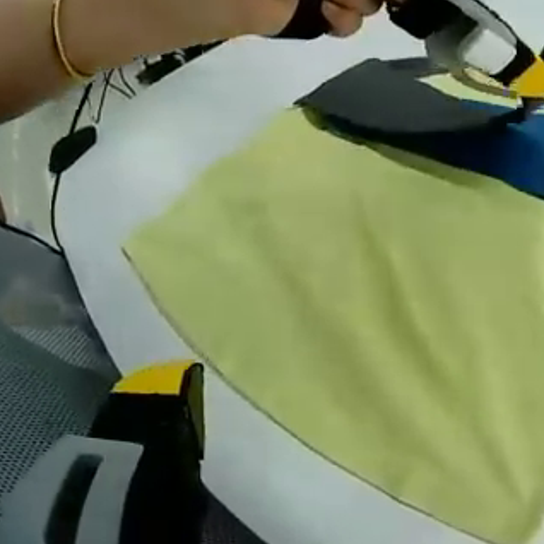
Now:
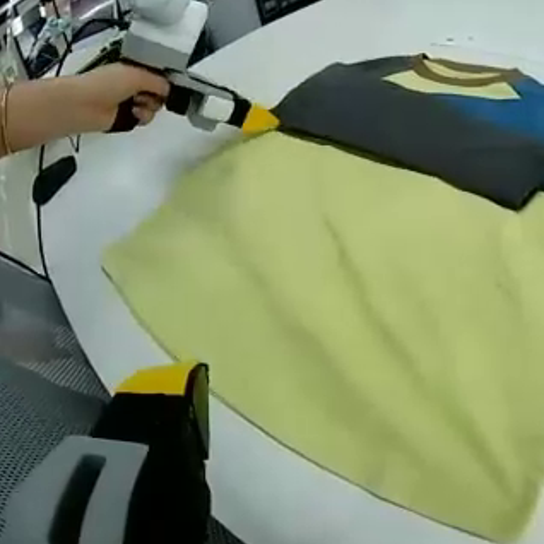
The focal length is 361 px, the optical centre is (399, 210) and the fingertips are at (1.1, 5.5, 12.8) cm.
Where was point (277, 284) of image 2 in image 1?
[305, 280]
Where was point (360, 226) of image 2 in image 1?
[392, 229]
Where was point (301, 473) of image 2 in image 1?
[318, 470]
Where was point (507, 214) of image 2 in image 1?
[537, 231]
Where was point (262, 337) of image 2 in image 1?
[286, 332]
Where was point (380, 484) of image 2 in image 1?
[397, 487]
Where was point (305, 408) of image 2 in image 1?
[326, 406]
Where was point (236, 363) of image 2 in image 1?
[256, 355]
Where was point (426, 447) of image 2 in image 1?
[445, 453]
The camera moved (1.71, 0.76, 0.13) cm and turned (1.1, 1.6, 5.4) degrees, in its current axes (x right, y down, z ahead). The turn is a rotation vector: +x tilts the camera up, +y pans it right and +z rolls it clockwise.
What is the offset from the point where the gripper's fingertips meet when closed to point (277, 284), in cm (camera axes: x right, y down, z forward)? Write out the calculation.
In image 1: (305, 280)
Lens distortion: too large to triangulate
Depth by eye ≈ 22.3 cm
Right of the camera ≈ -8.0 cm
Down from the camera ≈ 4.9 cm
From the fingertips = (right, down, depth) − fingertips = (-8.0, 4.9, 22.3) − (1.1, 5.5, 12.8) = (-9.1, -0.6, 9.5) cm
Between the fingers? no
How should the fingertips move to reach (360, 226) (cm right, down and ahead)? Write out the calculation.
In image 1: (392, 229)
Lens distortion: small
Corrected for the turn = (392, 229) rotated by (-1.1, -1.6, -5.4) degrees = (384, 237)
Shift in x = 384 − 360 = 24 px
Pixels from centre = 384 − 399 = -15 px
Depth = (focal length × move right − pixels from centre × move ahead) / shift = (361 × 1.71 − (-15) × 0.13) / 24 = (617.31 − (-1.95)) / 24 = 619.26 / 24 = 25.8 cm
Right of the camera = (x − centre x) × depth / focal length = (360 − 399) × 25.8 / 361 = -2.8 cm
Down from the camera = (y − centre y) × depth / focal length = (226 − 210) × 25.8 / 361 = 1.1 cm
From the fingertips = (right, down, depth) − fingertips = (-2.8, 1.1, 25.8) − (1.1, 5.5, 12.8) = (-3.9, -4.4, 13.0) cm
Between the fingers? no
